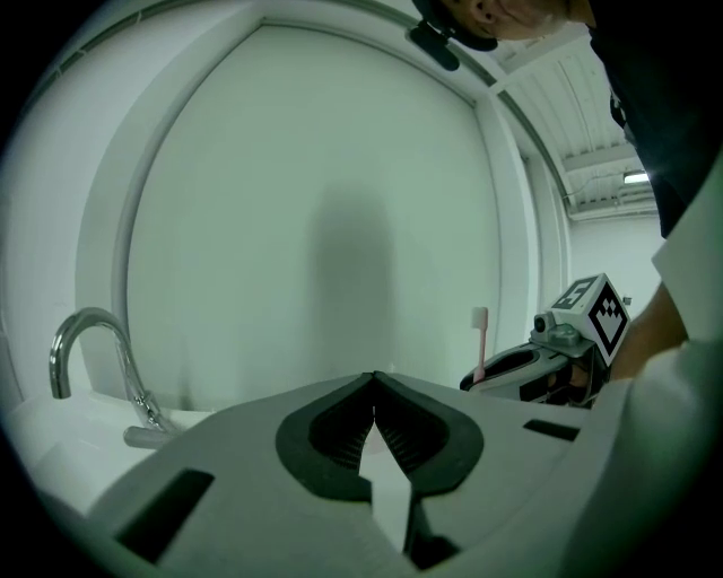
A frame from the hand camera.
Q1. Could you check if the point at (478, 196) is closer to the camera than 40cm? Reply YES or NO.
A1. NO

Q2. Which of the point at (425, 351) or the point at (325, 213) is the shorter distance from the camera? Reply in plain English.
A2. Between the point at (425, 351) and the point at (325, 213), the one closer to the camera is the point at (325, 213).

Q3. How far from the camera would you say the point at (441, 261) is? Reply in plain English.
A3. The point at (441, 261) lies at roughly 60.4cm from the camera.

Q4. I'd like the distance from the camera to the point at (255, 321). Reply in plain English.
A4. The camera is separated from the point at (255, 321) by 37.3cm.

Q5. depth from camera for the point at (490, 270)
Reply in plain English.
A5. The estimated depth of the point at (490, 270) from the camera is 77.0cm.

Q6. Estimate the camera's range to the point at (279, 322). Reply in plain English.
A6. The point at (279, 322) appears at a camera distance of 39.6cm.

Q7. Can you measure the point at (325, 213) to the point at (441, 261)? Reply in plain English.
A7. The point at (441, 261) lies at a distance from the point at (325, 213) of about 44.0cm.

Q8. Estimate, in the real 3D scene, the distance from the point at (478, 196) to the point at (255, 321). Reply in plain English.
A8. The real-world distance between the point at (478, 196) and the point at (255, 321) is approximately 108.6cm.

